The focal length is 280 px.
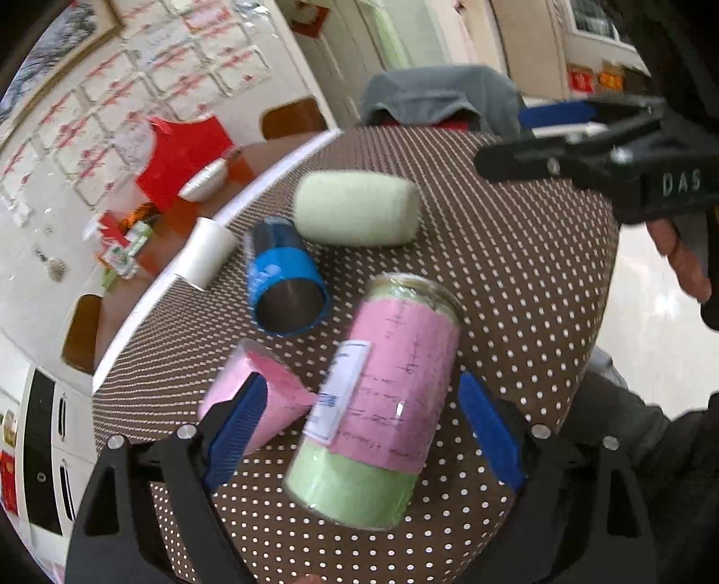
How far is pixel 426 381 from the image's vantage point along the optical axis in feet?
0.426

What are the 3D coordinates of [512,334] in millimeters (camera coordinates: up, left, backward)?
(-25, -110, -179)

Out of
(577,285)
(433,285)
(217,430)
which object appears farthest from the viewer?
(577,285)

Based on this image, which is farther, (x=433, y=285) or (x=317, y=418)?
(x=433, y=285)

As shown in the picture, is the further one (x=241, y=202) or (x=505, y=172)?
(x=241, y=202)

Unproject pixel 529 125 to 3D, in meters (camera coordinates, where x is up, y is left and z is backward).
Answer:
(0.126, -0.120, -0.141)

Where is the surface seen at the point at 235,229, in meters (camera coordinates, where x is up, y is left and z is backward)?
(0.125, 0.219, -0.436)

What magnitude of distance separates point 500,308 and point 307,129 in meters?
0.980

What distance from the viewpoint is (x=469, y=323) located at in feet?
0.650

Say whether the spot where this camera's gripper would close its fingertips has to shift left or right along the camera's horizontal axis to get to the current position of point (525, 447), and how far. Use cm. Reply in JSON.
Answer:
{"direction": "right", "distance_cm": 5.0}

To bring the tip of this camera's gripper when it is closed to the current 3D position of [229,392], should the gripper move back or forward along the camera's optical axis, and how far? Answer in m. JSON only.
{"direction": "forward", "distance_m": 0.030}

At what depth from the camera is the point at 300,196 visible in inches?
9.77

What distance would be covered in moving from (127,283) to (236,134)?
921 millimetres

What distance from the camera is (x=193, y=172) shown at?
2.846 ft

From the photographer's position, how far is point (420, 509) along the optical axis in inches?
5.25

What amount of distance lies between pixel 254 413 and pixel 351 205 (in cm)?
19.0

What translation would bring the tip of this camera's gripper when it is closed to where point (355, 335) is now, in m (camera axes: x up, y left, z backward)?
(0.016, 0.003, -0.018)

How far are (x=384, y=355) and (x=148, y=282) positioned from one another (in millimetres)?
616

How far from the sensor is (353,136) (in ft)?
1.676

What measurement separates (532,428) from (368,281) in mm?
204

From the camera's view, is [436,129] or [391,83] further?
[391,83]

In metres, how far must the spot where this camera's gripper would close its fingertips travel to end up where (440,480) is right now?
0.092

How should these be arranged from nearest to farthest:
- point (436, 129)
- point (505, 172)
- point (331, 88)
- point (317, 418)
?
point (505, 172), point (317, 418), point (436, 129), point (331, 88)

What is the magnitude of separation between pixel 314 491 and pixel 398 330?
9.0cm

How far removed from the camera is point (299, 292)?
22.6 centimetres

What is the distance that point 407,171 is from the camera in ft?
1.153

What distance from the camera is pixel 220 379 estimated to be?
17.2 centimetres
